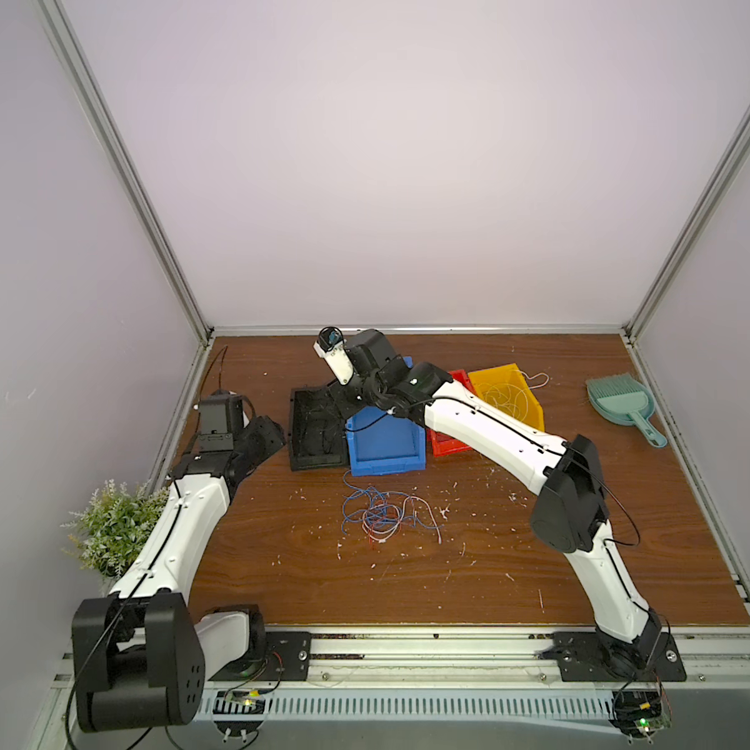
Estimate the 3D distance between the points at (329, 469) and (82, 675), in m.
0.59
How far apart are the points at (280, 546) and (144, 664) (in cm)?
45.9
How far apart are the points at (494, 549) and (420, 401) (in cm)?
43.0
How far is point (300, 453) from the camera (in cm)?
99.7
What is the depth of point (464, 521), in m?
0.90
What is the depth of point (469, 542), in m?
0.87
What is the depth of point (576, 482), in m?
0.58
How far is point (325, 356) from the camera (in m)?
0.77
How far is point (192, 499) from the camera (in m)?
0.55
